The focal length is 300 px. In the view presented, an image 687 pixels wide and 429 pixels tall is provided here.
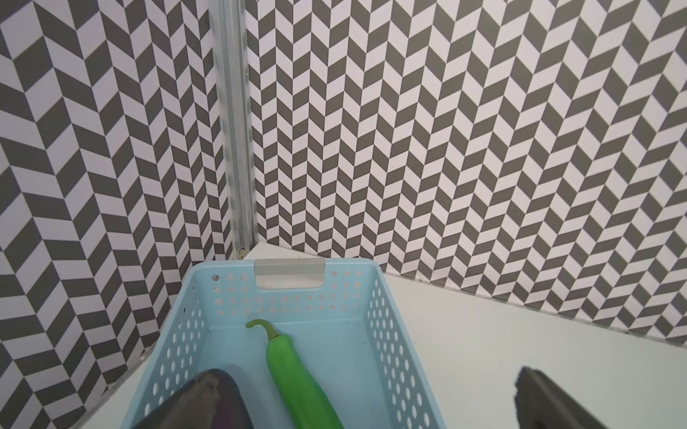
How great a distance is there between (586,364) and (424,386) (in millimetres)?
285

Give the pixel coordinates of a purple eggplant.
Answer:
(228, 415)

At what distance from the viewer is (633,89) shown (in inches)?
13.19

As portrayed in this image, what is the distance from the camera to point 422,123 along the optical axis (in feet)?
1.280

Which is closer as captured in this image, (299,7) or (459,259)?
(299,7)

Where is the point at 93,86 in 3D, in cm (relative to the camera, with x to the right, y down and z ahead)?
(-22.5, -10.8, 24.5)

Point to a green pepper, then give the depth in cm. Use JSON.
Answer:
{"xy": [303, 382], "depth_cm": 29.1}

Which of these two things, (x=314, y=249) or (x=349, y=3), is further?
(x=314, y=249)

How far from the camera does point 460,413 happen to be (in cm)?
31.4

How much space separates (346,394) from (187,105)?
14.68 inches

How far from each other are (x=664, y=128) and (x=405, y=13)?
1.004ft

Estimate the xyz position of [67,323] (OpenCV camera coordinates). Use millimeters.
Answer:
(-267, 99, 271)

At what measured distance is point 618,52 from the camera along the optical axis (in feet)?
1.056

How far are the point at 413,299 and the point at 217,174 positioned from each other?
0.350 m

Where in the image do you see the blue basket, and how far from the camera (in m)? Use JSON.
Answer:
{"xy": [303, 301], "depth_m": 0.372}

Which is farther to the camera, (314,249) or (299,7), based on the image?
(314,249)

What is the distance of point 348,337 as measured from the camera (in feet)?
1.234

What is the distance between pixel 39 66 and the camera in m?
0.203

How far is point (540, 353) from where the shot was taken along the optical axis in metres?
0.399

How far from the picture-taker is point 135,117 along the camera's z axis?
11.55 inches
